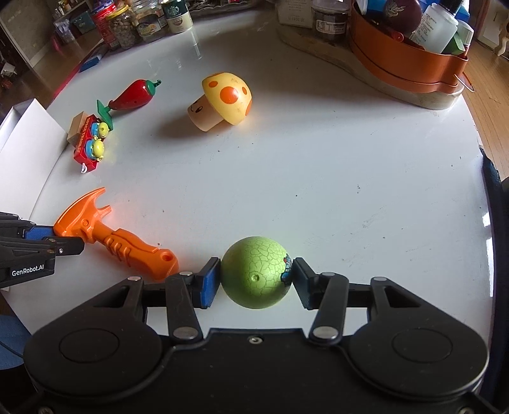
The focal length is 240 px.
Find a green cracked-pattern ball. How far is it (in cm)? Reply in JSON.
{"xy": [255, 272], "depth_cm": 11.4}
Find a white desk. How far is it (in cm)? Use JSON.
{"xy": [318, 178], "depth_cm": 23.5}
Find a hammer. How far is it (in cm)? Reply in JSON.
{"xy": [117, 242], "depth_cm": 19.4}
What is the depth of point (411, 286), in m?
0.179
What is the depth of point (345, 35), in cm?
26.7
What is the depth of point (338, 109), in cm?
26.8
